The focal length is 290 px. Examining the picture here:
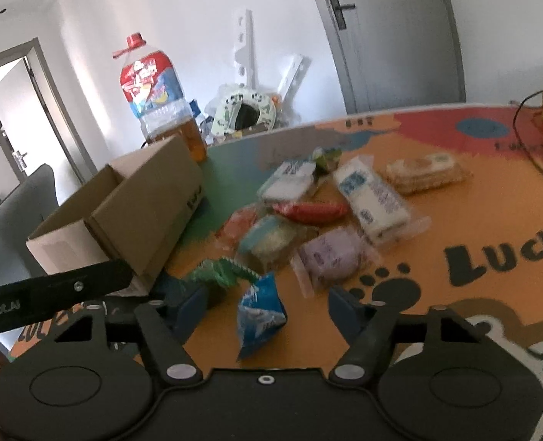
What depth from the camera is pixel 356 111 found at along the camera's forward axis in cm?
178.0

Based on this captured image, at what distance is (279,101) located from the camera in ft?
5.489

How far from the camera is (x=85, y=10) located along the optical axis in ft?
5.152

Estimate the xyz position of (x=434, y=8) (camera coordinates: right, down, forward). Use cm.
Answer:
(101.6, -131.0, 117.9)

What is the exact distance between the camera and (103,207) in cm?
21.7

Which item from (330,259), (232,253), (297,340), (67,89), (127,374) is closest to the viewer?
(127,374)

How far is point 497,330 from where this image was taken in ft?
0.430

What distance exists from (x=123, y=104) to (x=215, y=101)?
1123 mm

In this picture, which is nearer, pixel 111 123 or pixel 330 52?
pixel 330 52

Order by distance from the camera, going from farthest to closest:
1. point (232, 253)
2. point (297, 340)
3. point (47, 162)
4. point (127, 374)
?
point (47, 162)
point (232, 253)
point (297, 340)
point (127, 374)

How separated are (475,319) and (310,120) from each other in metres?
1.915

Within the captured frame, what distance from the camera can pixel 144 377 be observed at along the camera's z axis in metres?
0.051

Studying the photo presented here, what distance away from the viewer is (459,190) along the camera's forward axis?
0.249m

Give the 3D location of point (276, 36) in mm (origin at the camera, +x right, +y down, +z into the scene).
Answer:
(34, -1189, 1575)

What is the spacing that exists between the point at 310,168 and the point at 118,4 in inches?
95.10

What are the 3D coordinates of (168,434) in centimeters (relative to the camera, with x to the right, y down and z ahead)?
(-1.8, 3.7, 3.7)

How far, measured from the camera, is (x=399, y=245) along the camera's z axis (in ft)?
0.729

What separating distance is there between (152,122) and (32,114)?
110.46 inches

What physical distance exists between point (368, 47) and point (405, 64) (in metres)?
0.261

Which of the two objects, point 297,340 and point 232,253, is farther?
point 232,253

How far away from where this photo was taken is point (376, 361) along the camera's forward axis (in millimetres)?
60

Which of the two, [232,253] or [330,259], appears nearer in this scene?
[330,259]

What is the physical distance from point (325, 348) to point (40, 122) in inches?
125.58
